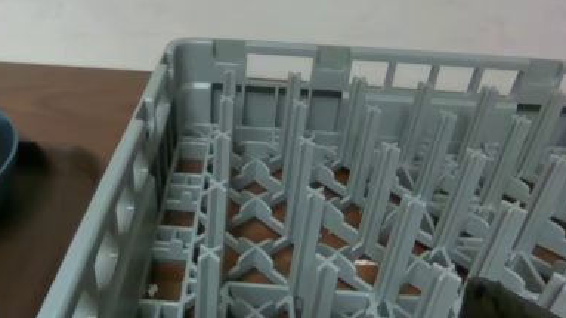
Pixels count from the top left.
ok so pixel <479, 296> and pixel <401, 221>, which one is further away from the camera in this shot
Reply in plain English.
Of pixel <479, 296> and pixel <401, 221>, the more remote from the camera is pixel <401, 221>.
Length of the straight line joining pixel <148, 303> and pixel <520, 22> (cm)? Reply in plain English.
distance from pixel <148, 303> to pixel <520, 22> is roughly 50.9 centimeters
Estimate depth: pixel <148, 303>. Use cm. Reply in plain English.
The z-distance from the camera to pixel <148, 303> is 27.3 centimeters.
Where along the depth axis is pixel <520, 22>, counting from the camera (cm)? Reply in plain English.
Looking through the camera, pixel <520, 22> is about 56.9 centimeters away.
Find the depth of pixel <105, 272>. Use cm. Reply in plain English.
Seen from the camera, pixel <105, 272> lies at a depth of 22.5 centimeters.
